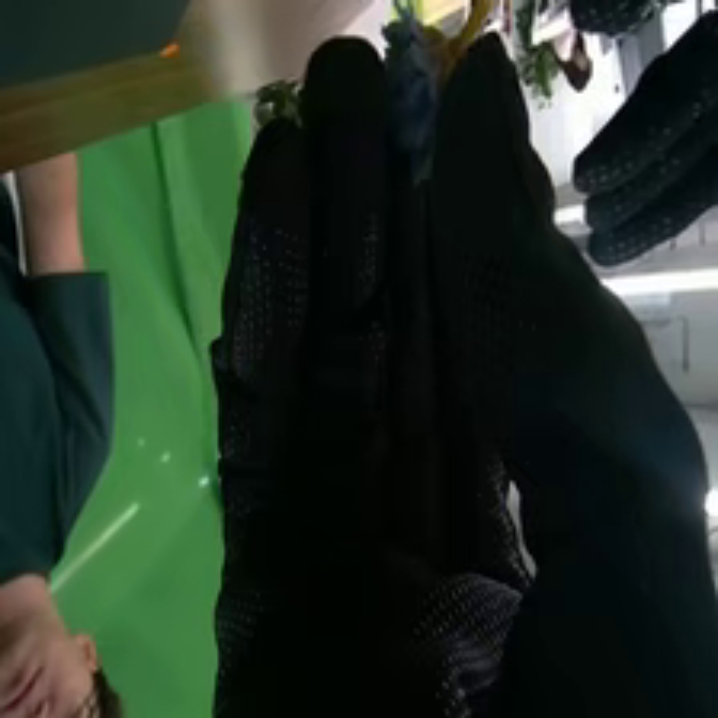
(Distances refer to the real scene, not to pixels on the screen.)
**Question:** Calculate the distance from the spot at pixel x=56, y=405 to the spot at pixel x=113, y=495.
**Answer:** distance from the spot at pixel x=56, y=405 to the spot at pixel x=113, y=495 is roughly 49.4 cm

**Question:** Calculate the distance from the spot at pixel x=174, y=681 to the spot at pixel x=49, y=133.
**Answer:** distance from the spot at pixel x=174, y=681 to the spot at pixel x=49, y=133 is roughly 125.6 cm

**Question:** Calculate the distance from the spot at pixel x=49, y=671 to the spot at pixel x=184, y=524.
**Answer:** distance from the spot at pixel x=49, y=671 to the spot at pixel x=184, y=524 is roughly 61.2 cm

